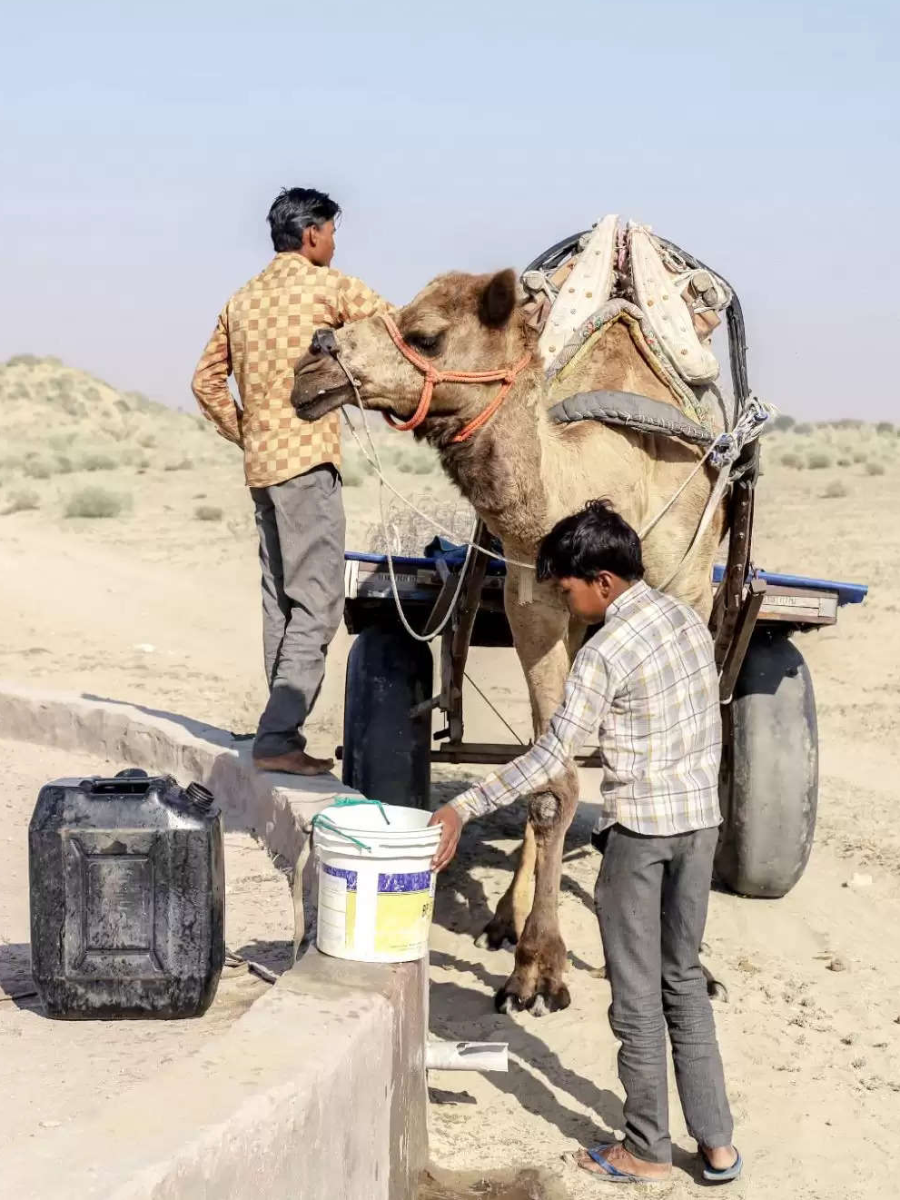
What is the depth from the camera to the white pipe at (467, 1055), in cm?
489.5
